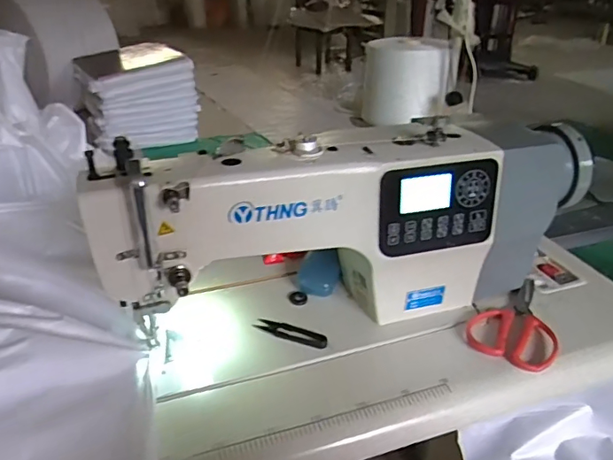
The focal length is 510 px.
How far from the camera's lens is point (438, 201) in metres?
0.582

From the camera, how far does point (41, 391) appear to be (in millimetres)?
485

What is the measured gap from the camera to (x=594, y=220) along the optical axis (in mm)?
1577

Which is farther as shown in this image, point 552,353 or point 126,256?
point 552,353

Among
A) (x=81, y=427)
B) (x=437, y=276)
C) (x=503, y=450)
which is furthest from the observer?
(x=503, y=450)

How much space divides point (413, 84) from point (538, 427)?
62.8 centimetres

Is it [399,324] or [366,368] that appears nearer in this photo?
[366,368]

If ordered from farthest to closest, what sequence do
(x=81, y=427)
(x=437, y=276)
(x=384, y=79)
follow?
1. (x=384, y=79)
2. (x=437, y=276)
3. (x=81, y=427)

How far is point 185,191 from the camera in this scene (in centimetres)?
48.6

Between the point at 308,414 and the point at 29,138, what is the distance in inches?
44.64

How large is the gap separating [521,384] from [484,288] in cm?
20.9

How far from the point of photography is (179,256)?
0.527 m

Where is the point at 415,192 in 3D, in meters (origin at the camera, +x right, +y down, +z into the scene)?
(0.122, -0.042, 0.567)

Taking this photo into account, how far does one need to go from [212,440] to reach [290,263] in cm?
32.1

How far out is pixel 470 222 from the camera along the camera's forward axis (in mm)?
612

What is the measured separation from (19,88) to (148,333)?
1.316 m

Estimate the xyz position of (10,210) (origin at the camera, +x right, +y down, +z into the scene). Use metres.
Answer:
(-0.414, -0.028, 0.710)

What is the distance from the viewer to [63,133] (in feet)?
5.464

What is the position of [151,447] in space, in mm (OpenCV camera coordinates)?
(-146, 205, 478)

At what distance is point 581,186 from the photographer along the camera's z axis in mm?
683

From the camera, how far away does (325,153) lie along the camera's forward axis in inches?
22.13

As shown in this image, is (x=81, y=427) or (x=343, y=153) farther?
(x=343, y=153)

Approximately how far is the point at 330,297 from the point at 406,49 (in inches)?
20.07
